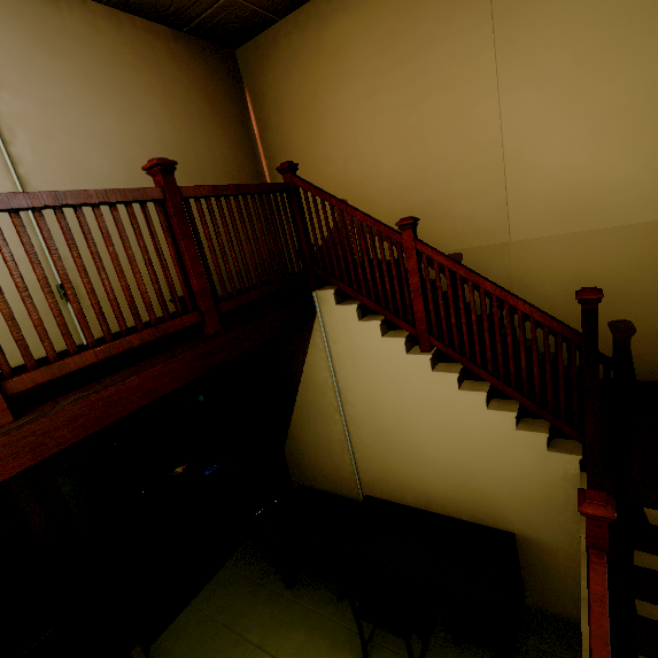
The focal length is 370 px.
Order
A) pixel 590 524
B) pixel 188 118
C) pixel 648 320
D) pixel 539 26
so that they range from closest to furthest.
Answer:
pixel 590 524 < pixel 539 26 < pixel 648 320 < pixel 188 118

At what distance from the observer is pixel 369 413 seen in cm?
343

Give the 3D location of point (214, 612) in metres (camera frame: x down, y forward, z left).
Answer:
(2.94, 3.83, 1.19)

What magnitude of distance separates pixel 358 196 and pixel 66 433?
3680mm

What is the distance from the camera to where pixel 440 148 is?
3.71 m

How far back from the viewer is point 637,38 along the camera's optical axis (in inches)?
107

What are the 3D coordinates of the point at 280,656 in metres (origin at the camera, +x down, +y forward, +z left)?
(2.92, 3.28, 0.43)

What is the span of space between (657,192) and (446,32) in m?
2.30

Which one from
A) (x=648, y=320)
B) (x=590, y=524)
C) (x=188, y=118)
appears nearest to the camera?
(x=590, y=524)

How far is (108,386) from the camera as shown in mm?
1903

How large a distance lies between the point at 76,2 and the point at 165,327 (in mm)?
3165

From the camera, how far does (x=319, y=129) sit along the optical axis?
4337mm

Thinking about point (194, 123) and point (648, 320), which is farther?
point (194, 123)

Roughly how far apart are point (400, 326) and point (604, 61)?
103 inches

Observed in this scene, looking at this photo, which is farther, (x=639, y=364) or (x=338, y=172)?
(x=338, y=172)

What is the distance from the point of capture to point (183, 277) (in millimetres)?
2303

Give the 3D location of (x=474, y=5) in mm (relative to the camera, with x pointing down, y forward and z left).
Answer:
(-2816, 3183, -1272)

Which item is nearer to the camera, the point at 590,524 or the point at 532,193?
the point at 590,524

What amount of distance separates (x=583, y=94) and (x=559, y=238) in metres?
1.16

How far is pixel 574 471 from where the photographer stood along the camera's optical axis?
2.57 meters

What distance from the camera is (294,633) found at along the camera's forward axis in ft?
11.3

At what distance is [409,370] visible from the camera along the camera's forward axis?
9.94 feet

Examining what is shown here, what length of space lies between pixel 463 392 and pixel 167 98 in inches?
160
